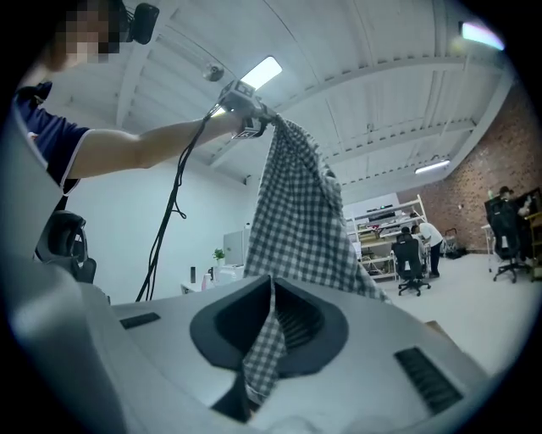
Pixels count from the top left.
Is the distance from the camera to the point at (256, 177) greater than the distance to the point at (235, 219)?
yes
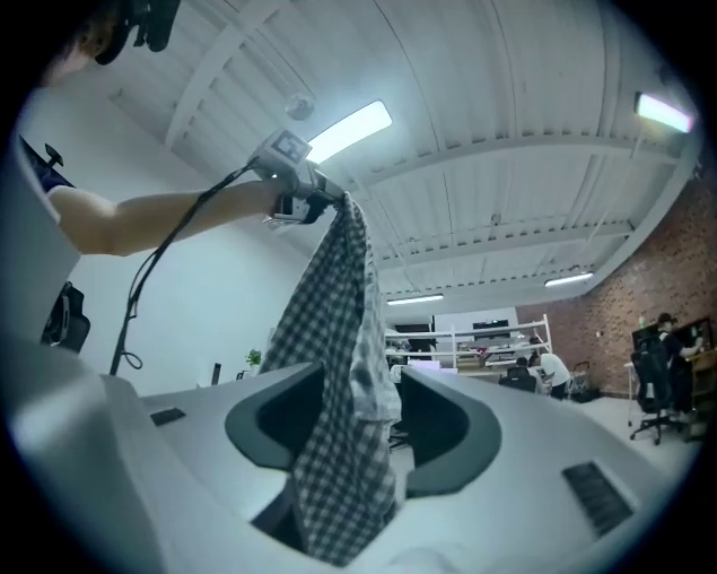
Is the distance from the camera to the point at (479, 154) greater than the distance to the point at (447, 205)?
no
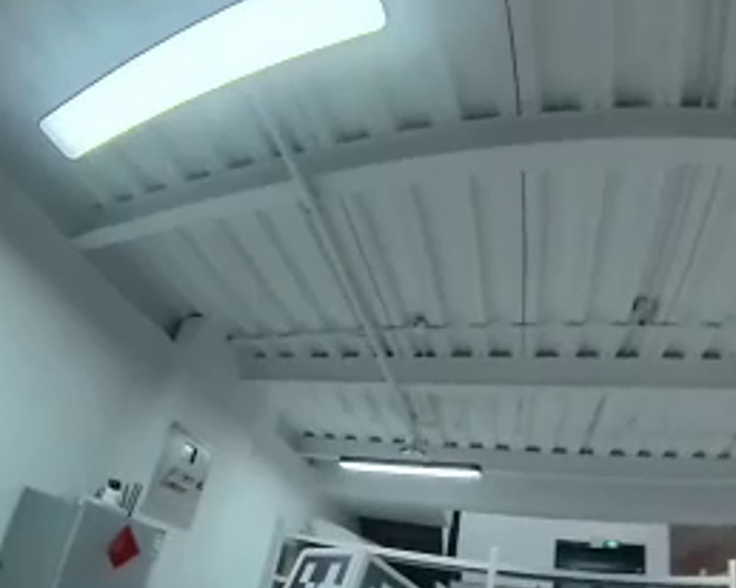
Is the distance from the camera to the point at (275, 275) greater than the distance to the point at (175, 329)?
no
